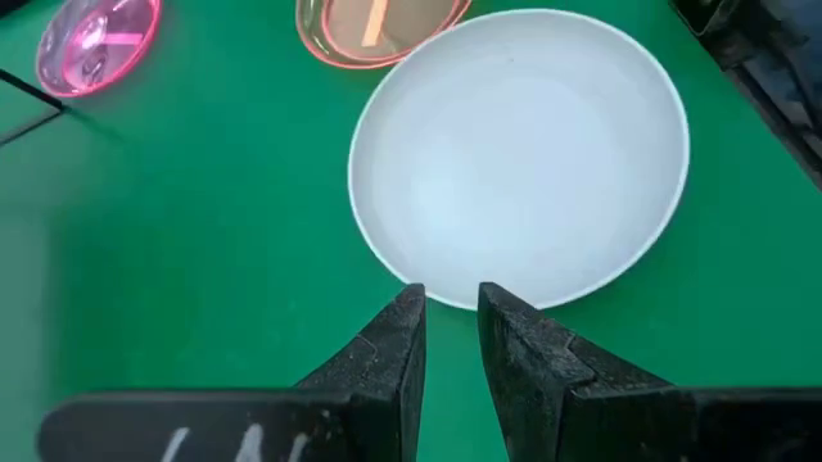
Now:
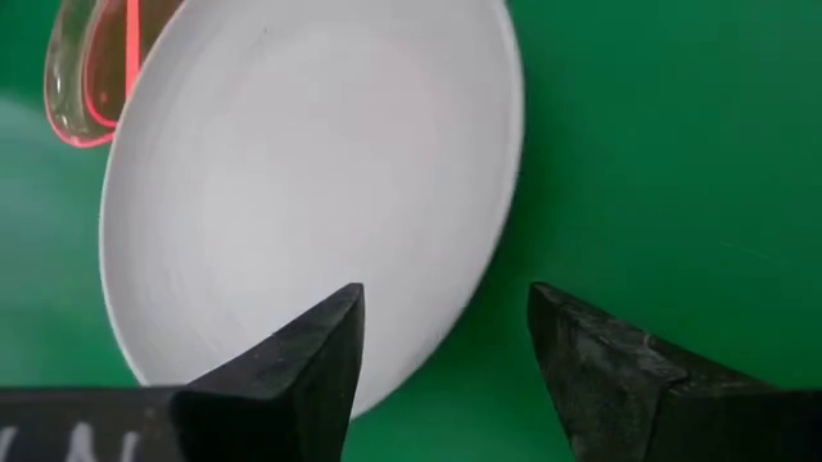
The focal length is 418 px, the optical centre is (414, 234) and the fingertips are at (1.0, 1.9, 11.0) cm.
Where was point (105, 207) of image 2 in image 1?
[356, 142]
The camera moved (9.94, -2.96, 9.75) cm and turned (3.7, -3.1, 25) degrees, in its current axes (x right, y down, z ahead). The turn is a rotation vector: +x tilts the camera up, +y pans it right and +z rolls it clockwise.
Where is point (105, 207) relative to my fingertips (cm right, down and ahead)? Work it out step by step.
Same point in image 1: (356, 142)
Lens distortion: small
With the camera's turn undone = (356, 142) rotated by (-3.7, 3.1, -25) degrees = (352, 197)
Parallax in x = 352 − 105 = 247 px
Pixels from centre = 352 − 414 = -62 px
Depth = (focal length × move right − pixels from centre × move ahead) ÷ parallax = (418 × 9.94 − (-62) × 9.75) ÷ 247 = (4154.92 − (-604.5)) ÷ 247 = 4759.42 ÷ 247 = 19.3 cm
Right of the camera ≈ -14.5 cm
Down from the camera ≈ -1.3 cm
From the fingertips = (right, down, depth) − fingertips = (-14.5, -1.3, 19.3) − (1.0, 1.9, 11.0) = (-15.5, -3.2, 8.3) cm
Between the fingers? no
